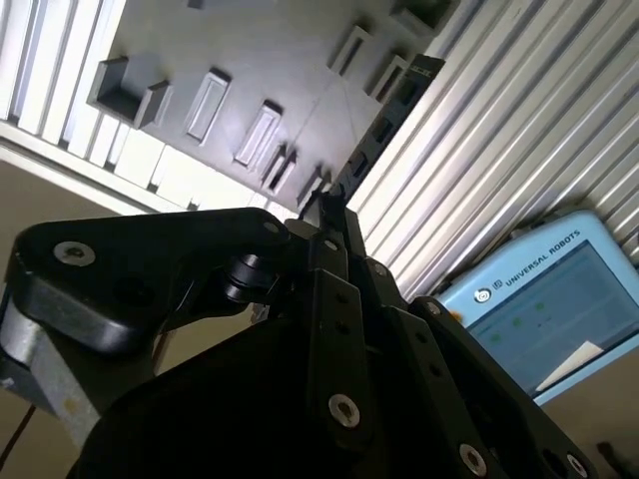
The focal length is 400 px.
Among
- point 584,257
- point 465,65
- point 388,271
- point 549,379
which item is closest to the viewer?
point 388,271

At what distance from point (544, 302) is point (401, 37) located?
0.294 meters

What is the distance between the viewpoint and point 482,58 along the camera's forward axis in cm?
31.7

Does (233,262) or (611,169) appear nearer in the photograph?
(233,262)

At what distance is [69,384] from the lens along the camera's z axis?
63mm

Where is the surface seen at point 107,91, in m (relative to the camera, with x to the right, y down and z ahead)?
(-0.157, -0.110, 0.291)

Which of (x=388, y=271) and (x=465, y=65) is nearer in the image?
(x=388, y=271)

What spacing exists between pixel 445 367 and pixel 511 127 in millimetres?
323

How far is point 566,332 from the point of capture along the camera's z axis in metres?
0.423

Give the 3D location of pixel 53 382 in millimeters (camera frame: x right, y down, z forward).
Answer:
(-45, 24, 66)

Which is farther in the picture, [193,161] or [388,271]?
[193,161]

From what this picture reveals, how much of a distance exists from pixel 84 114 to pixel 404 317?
340 millimetres

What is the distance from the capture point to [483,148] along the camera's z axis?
0.354 metres

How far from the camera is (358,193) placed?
1.218ft

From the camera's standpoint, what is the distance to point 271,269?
10.5cm

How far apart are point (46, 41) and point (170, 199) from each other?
15.0 centimetres

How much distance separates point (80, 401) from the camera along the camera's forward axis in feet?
0.200

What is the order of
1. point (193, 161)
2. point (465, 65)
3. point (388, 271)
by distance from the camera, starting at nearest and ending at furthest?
point (388, 271), point (465, 65), point (193, 161)

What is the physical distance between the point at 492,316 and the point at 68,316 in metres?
0.409

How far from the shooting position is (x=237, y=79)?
31.1 cm

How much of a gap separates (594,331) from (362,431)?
1.549 ft

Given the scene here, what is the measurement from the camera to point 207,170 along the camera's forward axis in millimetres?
354

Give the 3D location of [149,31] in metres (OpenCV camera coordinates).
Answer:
(-0.127, -0.155, 0.293)
